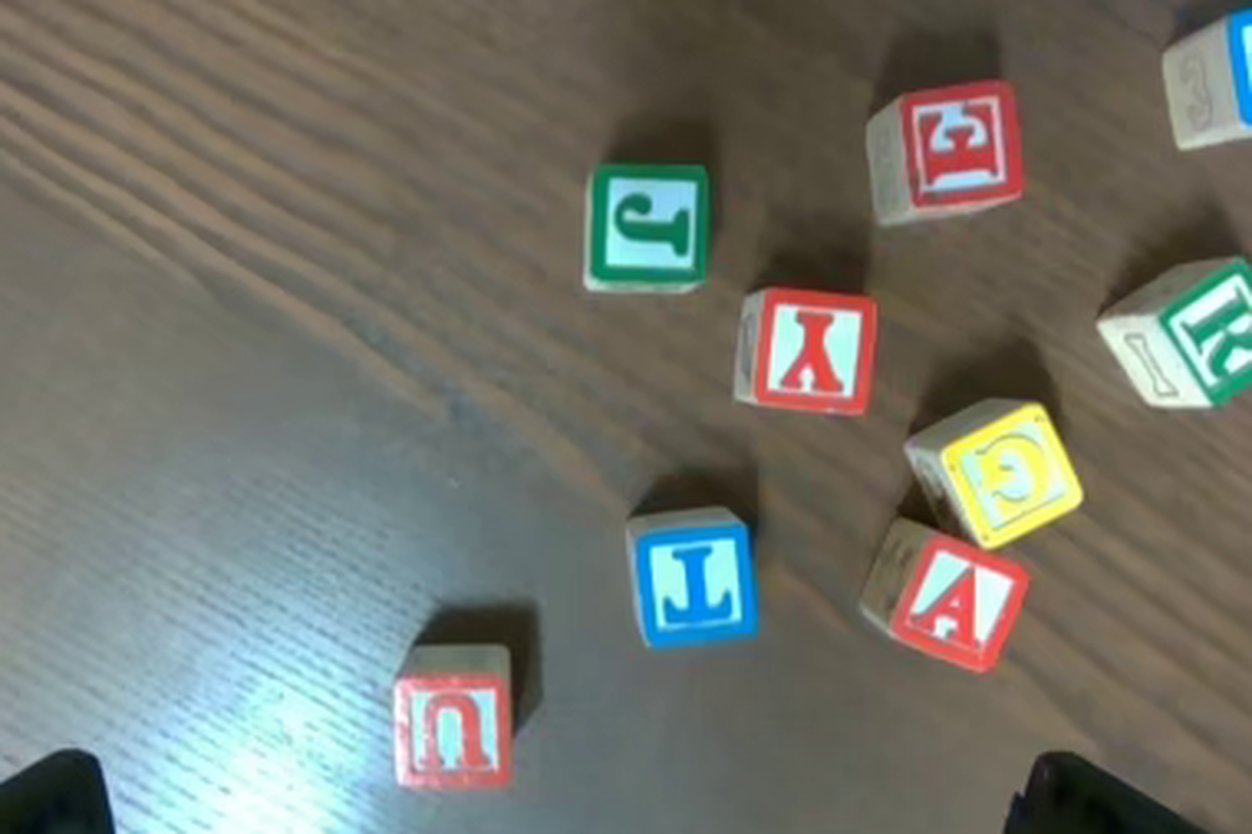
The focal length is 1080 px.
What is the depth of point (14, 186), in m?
0.302
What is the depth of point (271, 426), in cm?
30.7
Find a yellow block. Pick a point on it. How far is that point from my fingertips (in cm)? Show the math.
Where the fingertips would meet: at (544, 815), depth ≈ 9.5 cm
Yellow block: at (1003, 463), depth ≈ 28.0 cm
Ahead = object depth - fingertip depth = 28.0 - 9.5 = 18.5 cm
Right of the fingertips ≈ 11.8 cm
Down from the fingertips ≈ -2.7 cm
Straight-line distance = √(ahead² + right² + down²) = √(18.5² + 11.8² + (-2.7)²) = 22.1 cm
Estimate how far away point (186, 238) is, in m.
0.304
